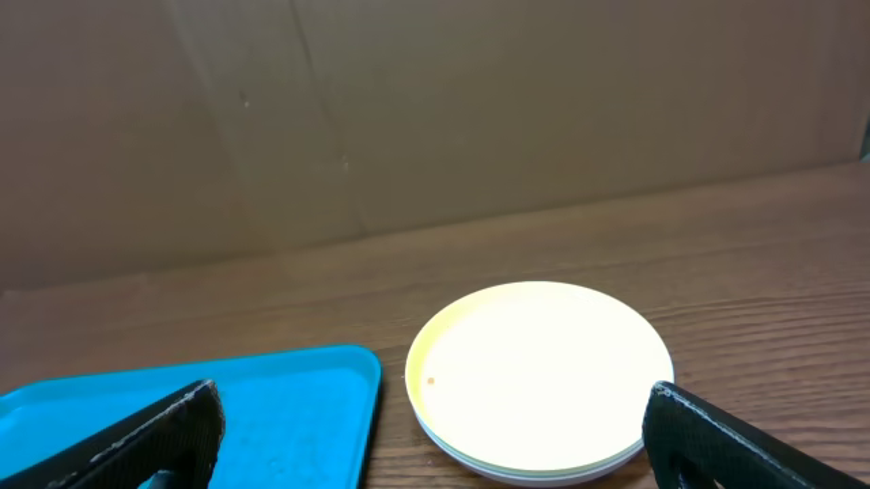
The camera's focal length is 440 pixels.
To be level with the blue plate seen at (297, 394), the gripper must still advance 214 mm.
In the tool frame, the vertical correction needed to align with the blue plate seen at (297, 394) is 201 mm down.
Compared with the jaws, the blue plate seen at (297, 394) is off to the left.
